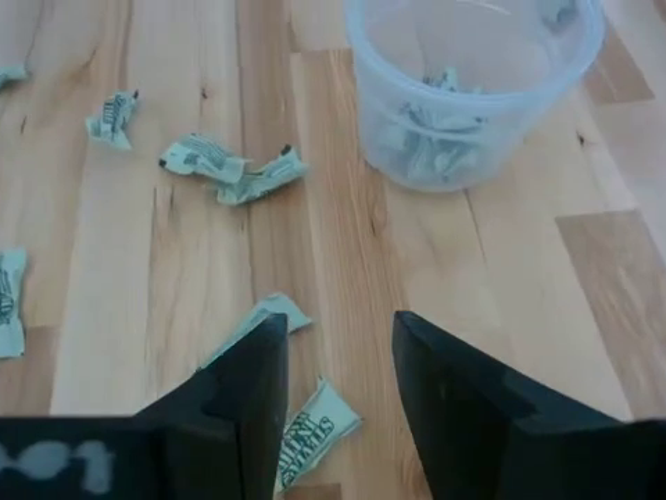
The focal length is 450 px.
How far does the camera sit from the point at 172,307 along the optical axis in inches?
8.77

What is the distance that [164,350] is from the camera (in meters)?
0.213

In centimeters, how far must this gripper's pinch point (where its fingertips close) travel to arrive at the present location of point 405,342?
1.9

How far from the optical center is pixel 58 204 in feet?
0.816

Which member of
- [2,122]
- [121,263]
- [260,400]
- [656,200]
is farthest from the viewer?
[2,122]

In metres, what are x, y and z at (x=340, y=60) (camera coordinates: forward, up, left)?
(0.303, 0.127, -0.005)

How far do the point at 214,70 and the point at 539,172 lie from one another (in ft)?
0.703

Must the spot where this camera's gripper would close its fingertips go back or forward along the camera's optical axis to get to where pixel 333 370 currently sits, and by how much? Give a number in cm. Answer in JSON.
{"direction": "forward", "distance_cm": 10.1}

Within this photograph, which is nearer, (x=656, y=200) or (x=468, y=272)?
(x=468, y=272)

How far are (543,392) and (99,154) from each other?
275mm

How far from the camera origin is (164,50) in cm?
30.7

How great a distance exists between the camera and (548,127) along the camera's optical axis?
0.278m

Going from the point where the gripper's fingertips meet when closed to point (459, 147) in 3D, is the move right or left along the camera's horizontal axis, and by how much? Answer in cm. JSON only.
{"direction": "right", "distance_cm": 5.3}

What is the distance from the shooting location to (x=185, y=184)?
10.09 inches

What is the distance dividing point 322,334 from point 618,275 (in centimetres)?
15.2

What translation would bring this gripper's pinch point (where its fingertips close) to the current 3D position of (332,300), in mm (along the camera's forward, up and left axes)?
(116, -5, 4)

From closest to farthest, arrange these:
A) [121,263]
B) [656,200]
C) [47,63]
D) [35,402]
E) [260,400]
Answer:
[260,400] → [35,402] → [121,263] → [656,200] → [47,63]

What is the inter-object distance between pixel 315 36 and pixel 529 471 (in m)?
0.313

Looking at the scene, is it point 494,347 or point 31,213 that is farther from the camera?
point 31,213

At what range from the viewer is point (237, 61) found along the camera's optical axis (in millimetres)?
302

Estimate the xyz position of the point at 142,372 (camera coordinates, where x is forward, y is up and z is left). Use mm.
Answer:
(208, -59, 91)

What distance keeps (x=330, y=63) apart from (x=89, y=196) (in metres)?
0.175

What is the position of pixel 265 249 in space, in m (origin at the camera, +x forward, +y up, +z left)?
(0.238, 0.000, 0.036)

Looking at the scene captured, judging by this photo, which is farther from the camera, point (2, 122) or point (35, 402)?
point (2, 122)

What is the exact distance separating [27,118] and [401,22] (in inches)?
10.26

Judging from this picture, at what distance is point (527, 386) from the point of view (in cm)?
7.0

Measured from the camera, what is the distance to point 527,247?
0.791ft
